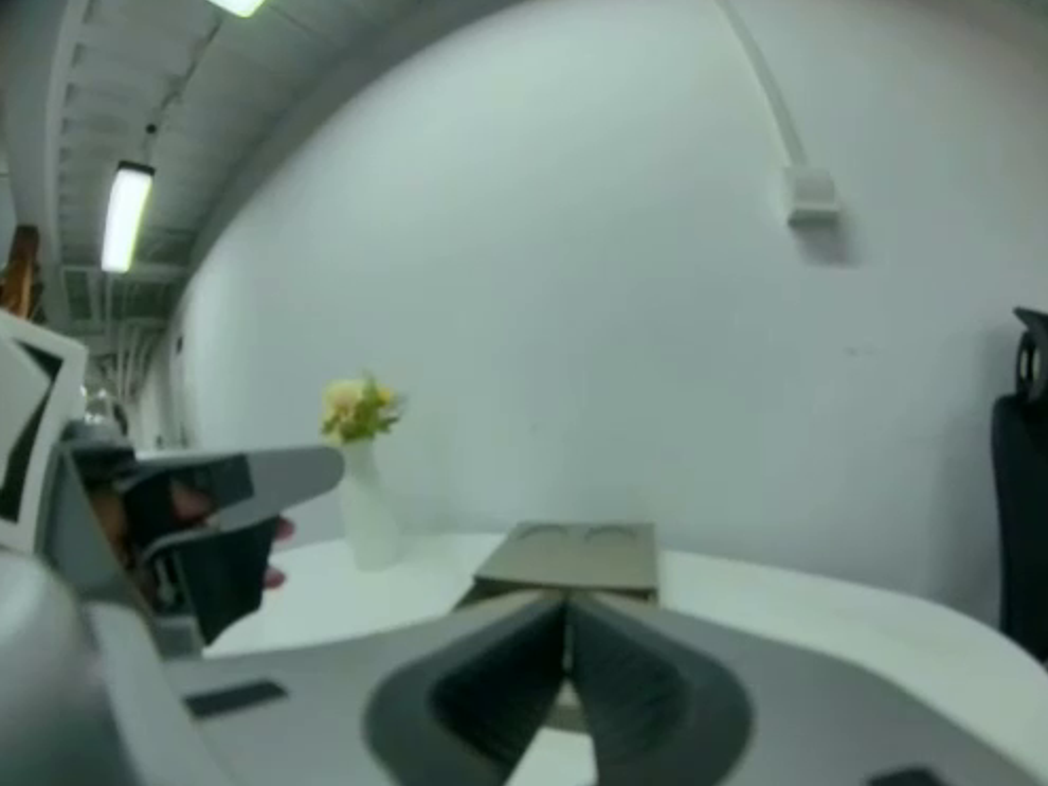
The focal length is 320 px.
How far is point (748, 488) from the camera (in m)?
0.488
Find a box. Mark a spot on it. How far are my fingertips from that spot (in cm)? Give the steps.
Where the fingertips would meet: pixel (548, 590), depth ≈ 10.7 cm
Box: pixel (570, 558), depth ≈ 43.9 cm
Ahead = object depth − fingertip depth = 43.9 − 10.7 = 33.2 cm
Right of the fingertips ≈ 1.1 cm
Down from the fingertips ≈ 11.6 cm
Distance = √(ahead² + right² + down²) = √(33.2² + 1.1² + 11.6²) = 35.2 cm
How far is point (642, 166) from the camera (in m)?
0.452
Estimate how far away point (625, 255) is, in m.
0.493
